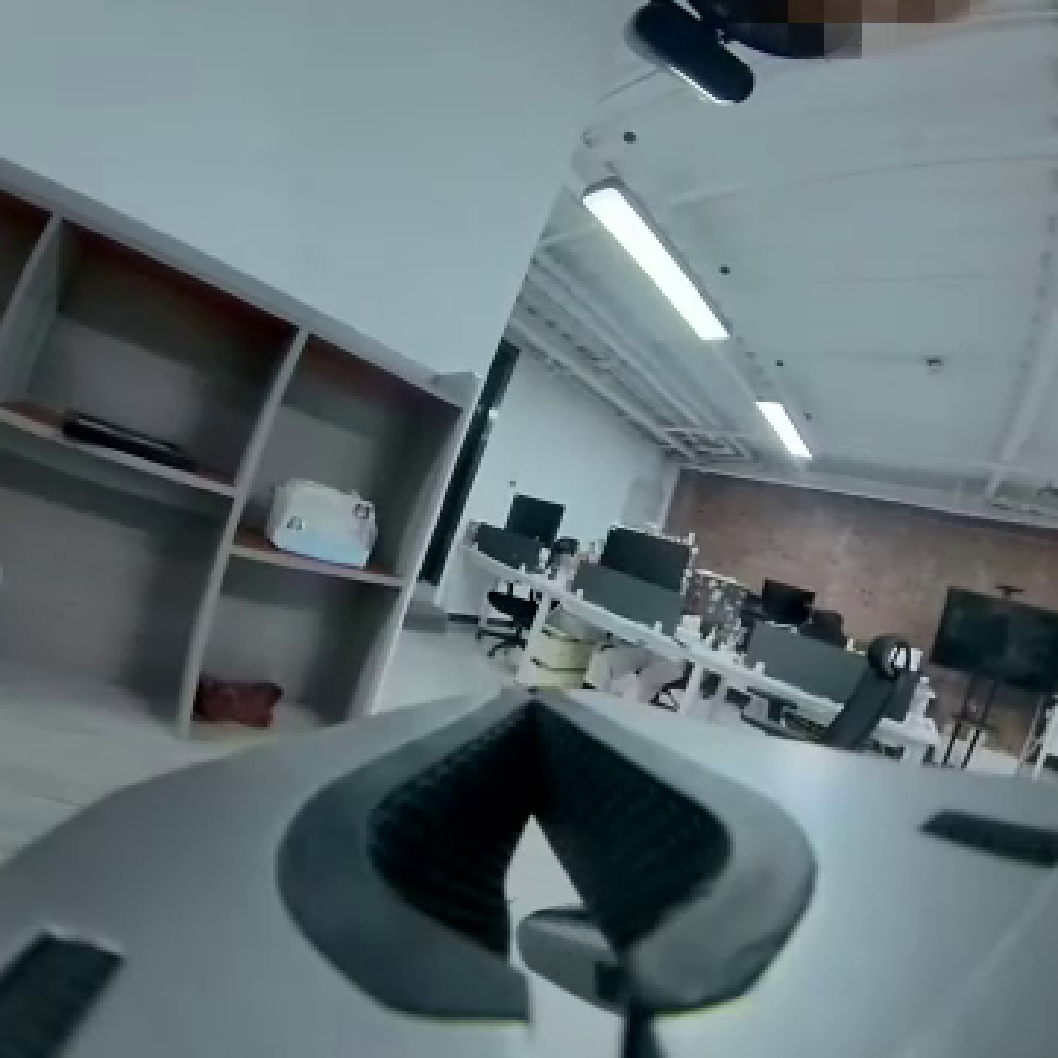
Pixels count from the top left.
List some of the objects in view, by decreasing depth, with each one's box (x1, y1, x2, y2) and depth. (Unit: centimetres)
1. black computer monitor: [759, 580, 815, 627]; 423.4 cm
2. black computer monitor: [504, 495, 566, 545]; 371.0 cm
3. black office chair: [475, 536, 580, 656]; 366.9 cm
4. black office chair: [800, 610, 847, 648]; 275.5 cm
5. black computer monitor: [598, 528, 692, 589]; 271.4 cm
6. ceiling light: [583, 182, 727, 340]; 164.1 cm
7. black office chair: [765, 636, 914, 750]; 129.9 cm
8. white tissue box: [267, 481, 378, 569]; 55.8 cm

